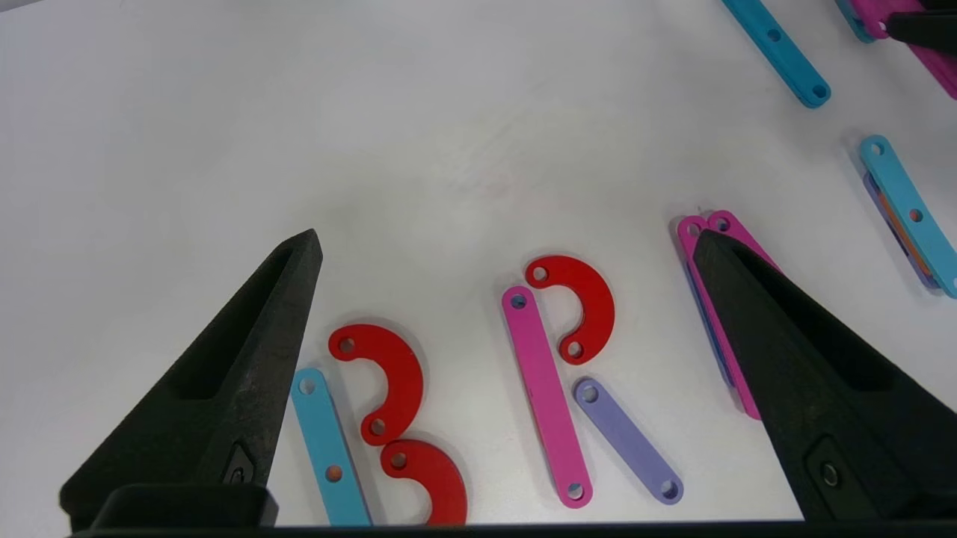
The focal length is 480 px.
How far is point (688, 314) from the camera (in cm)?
30.5
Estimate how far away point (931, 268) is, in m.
0.309
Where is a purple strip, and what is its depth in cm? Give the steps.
Location: (627, 440)
Edges: (578, 381), (678, 501)
Size in pixels = sqrt((678 - 578)^2 + (501 - 381)^2) = 156 px
True size ≈ 9.1 cm
Distance = focal length * true size / size in pixels = 480 * 9.1 / 156 = 28.0 cm
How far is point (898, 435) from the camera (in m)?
0.068
